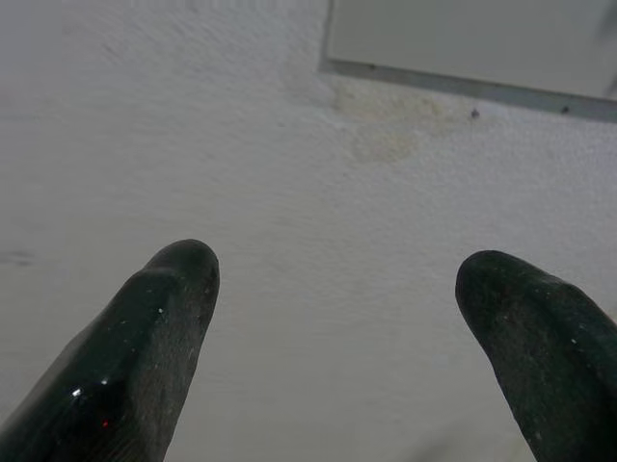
From the camera's viewpoint, the closer of point x=237, y=152 and point x=338, y=383 is point x=237, y=152.
Seen from the camera, point x=507, y=275 lies at a depth of 8.5 centimetres.
Along the camera's viewing axis, point x=293, y=439 is 40.5 centimetres out.
Between point x=295, y=343 and point x=230, y=119, the one that comes first in depth is point x=230, y=119.
The vector from point x=507, y=275 to point x=293, y=439 has a length of 38.5 centimetres.
The distance from the camera to point x=109, y=218 comes out to 25.2 centimetres.
